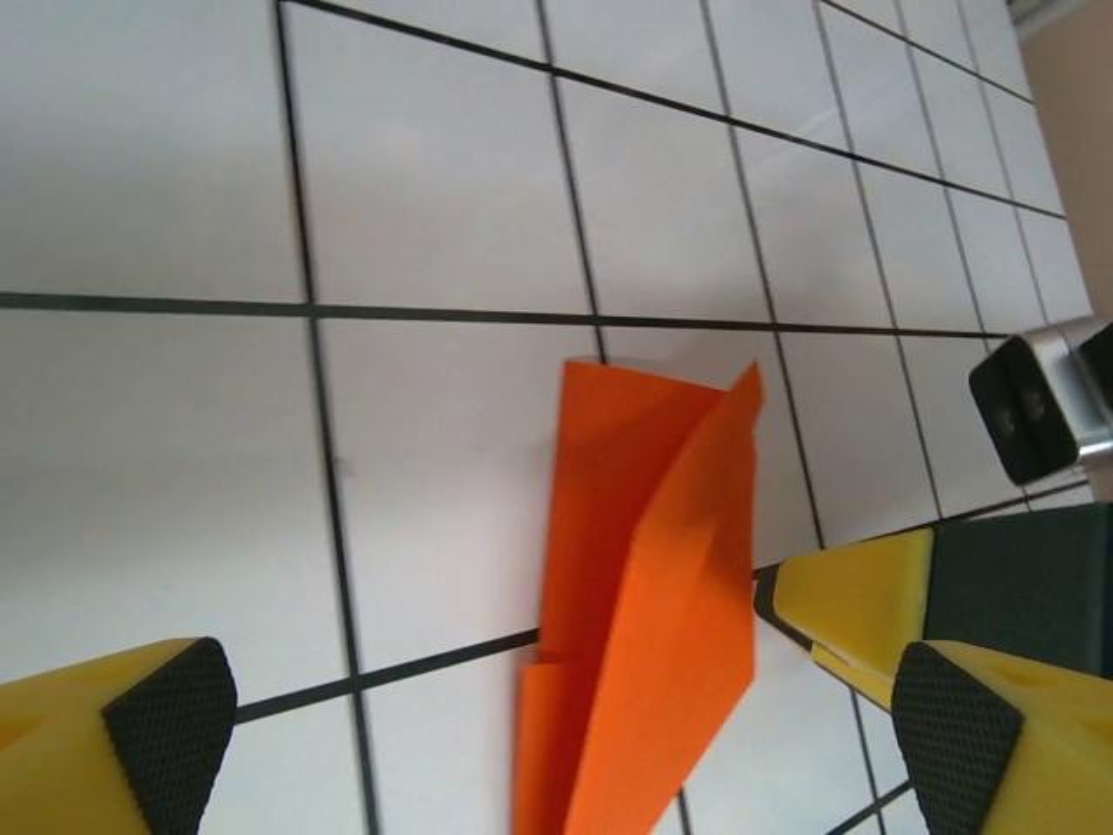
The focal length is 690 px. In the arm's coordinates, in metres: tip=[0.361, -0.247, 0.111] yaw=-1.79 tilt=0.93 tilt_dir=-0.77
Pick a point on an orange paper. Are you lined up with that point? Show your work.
Orange paper: pixel (644, 668)
Where the gripper would land, going straight down: (334, 650)
Offset right in the image ≈ 0.090 m
Offset up in the image ≈ -0.005 m
Image right, in the arm's axes = (cos(yaw), sin(yaw)) = (cos(-1.79), sin(-1.79)) = (-0.217, -0.976)
Image up, in the arm's axes = (-sin(yaw), cos(yaw)) = (0.976, -0.217)
Move = offset right × image right + offset up × image up = 0.090 × (-0.217, -0.976) + (-0.005) × (0.976, -0.217) = (-0.024, -0.087) m
Target = tip + move = (0.361, -0.247) + (-0.024, -0.087) = (0.337, -0.334) m
Length of the move = √((-0.024)² + (-0.087)²) = 0.090 m
Lined up (within 0.02 m)? 0.090 ≥ 0.02, so no
